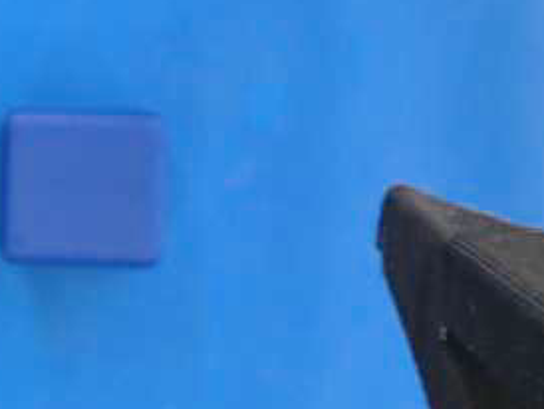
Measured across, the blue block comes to 0.038 m.
